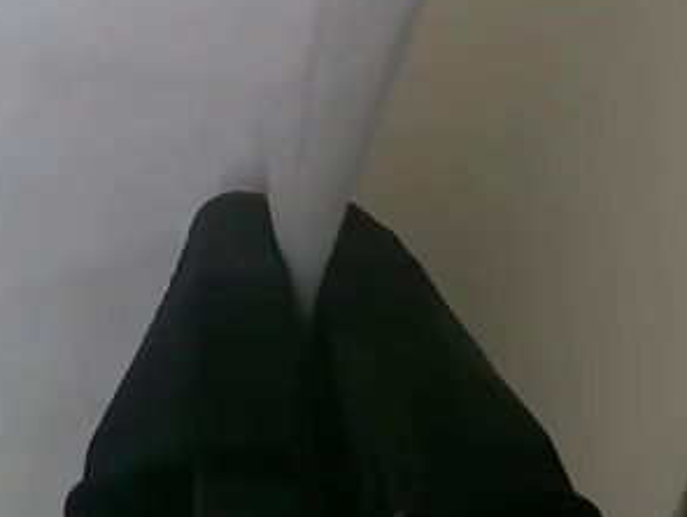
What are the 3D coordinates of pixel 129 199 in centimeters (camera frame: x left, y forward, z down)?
(2.4, 10.1, -0.7)

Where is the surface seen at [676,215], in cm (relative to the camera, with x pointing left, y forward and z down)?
(-4.0, 11.9, -0.6)

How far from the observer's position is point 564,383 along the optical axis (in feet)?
0.378

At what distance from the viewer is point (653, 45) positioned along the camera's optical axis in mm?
122

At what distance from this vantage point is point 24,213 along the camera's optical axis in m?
0.104

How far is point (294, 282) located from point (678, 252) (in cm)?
6.3

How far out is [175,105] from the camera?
0.103m

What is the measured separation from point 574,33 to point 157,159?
5.7 centimetres

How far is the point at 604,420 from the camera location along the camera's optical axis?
4.54 inches

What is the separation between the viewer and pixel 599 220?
0.118 m

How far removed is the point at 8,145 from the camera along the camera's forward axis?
0.106m

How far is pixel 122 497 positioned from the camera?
0.062 metres

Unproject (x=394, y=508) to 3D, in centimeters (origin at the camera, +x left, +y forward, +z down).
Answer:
(-0.3, 6.2, 1.6)

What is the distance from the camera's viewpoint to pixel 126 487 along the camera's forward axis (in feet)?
0.203

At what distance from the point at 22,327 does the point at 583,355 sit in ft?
0.216

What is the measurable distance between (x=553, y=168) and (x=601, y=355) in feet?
0.076
